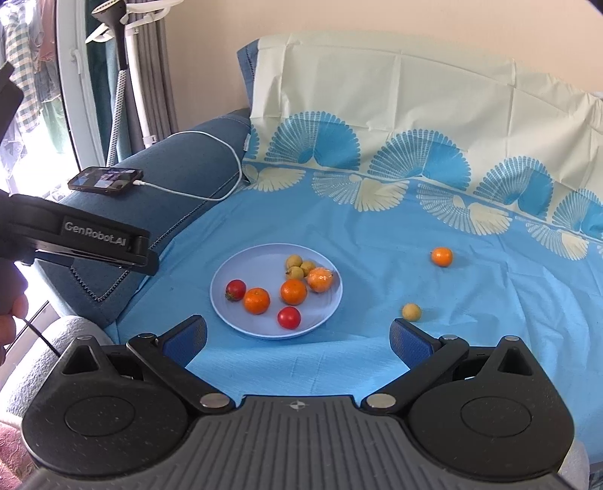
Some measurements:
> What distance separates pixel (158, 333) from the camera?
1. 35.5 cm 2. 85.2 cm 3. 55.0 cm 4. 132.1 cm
1.
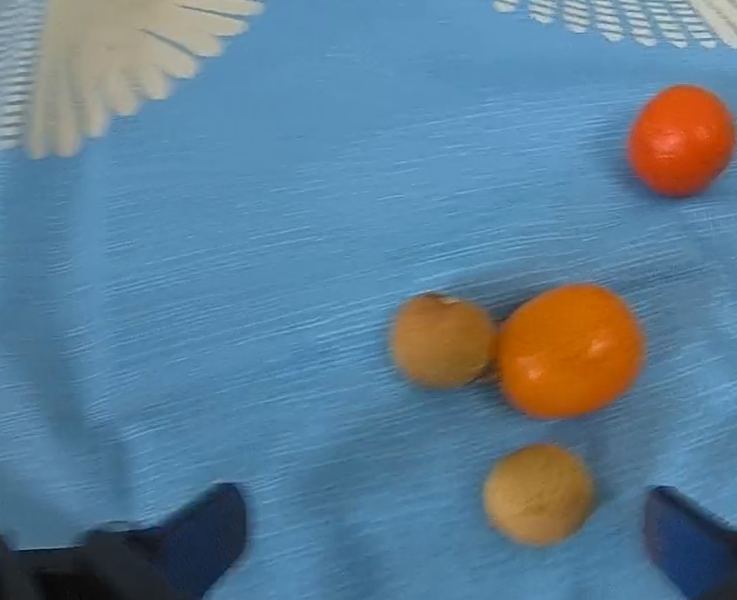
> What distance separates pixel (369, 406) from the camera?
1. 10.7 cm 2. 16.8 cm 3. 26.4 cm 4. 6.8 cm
2.
